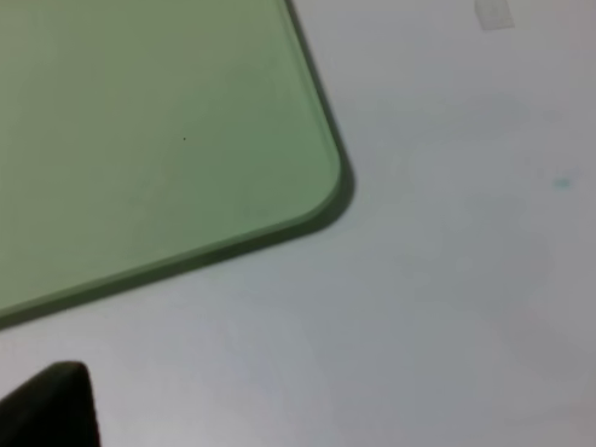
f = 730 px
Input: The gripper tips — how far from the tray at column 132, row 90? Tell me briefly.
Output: Right now, the tray at column 132, row 90 is 294 mm from the gripper tips.
